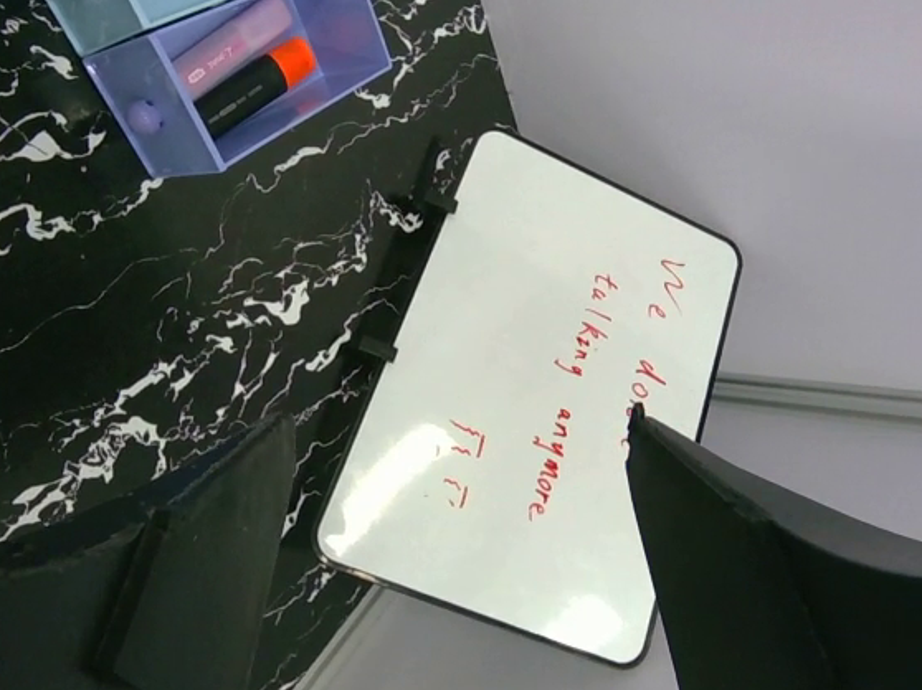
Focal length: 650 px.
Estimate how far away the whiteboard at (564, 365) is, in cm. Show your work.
True size: about 41.0 cm
Opposite edges: (472, 612), (629, 193)
Size in pixels = sqrt((629 - 472)^2 + (612 - 193)^2) = 447 px
Distance from the camera = focal length * true size / size in pixels = 650 * 41.0 / 447 = 59.6 cm
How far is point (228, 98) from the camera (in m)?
0.419
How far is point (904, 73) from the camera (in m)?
0.487
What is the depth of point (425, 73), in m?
0.588
